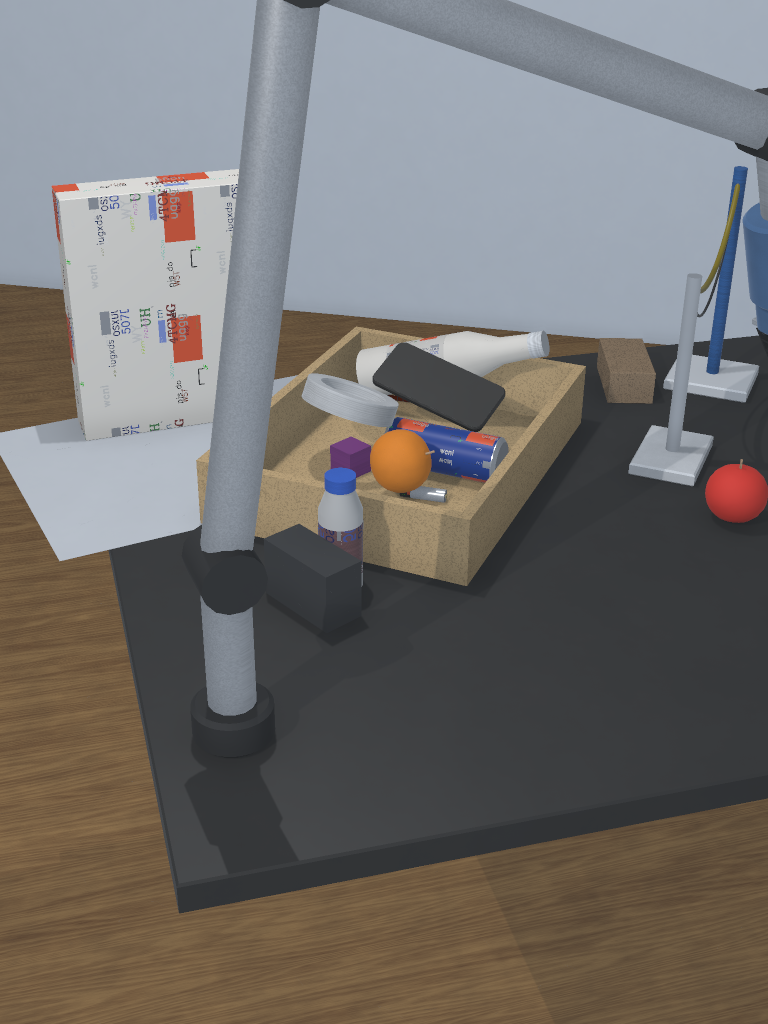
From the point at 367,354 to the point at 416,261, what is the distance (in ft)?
7.718

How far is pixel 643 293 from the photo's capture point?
12.585ft

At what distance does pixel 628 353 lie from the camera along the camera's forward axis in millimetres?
1734

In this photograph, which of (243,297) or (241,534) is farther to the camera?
(241,534)

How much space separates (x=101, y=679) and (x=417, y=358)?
1188 mm

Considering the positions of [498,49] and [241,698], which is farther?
[241,698]

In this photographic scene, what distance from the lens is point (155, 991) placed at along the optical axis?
1879mm

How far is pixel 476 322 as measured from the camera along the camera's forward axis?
3989 mm

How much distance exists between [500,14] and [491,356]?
2.289ft

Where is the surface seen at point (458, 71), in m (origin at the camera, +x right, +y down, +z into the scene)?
(0.200, -1.184, 3.649)

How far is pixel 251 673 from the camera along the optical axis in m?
1.092

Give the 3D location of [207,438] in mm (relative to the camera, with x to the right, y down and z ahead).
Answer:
(-209, -87, 1607)

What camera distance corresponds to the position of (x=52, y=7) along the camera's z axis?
380.8 centimetres

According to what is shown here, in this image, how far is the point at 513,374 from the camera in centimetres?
164.6

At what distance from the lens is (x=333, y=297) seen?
159.44 inches

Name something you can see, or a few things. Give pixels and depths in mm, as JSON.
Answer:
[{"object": "battery", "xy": [427, 494], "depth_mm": 1467}, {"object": "box", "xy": [626, 370], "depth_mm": 1687}]

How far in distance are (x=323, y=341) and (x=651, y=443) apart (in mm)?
2405
